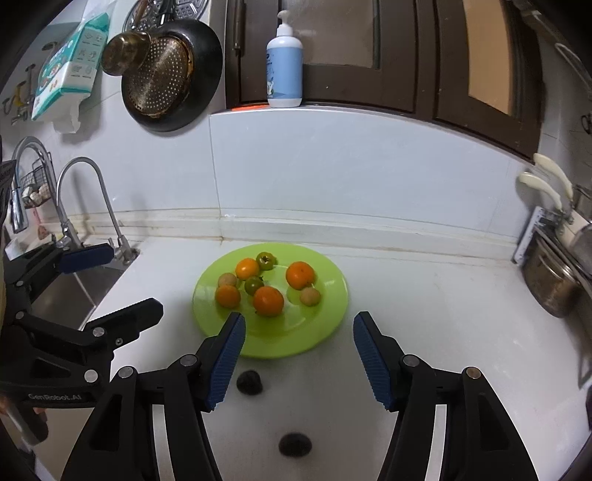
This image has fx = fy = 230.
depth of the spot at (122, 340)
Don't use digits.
nine centimetres
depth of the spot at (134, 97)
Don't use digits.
twenty-five centimetres
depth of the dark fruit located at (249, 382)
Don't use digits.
twenty centimetres
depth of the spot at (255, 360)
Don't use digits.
twenty-four centimetres
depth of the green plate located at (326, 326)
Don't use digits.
twenty-seven centimetres
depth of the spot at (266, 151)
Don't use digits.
thirty-five centimetres
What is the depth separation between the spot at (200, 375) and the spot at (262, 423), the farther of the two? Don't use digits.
eleven centimetres
